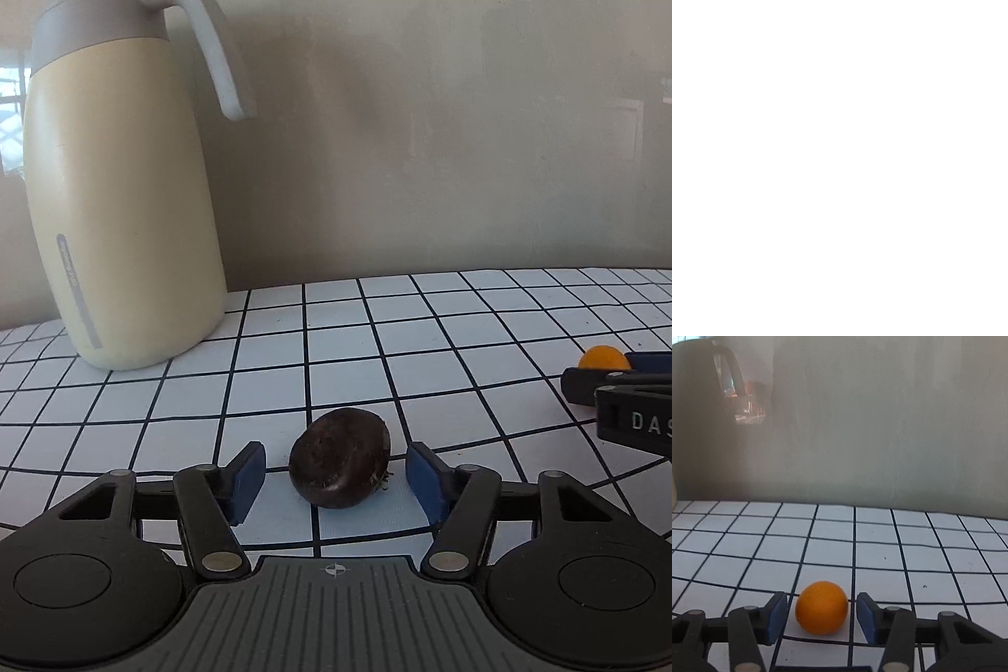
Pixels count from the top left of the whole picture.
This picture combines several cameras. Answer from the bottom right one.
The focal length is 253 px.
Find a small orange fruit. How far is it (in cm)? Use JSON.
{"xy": [821, 607], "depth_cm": 14.6}
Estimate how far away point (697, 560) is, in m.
0.220
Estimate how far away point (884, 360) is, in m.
0.244
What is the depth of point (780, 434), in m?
0.309
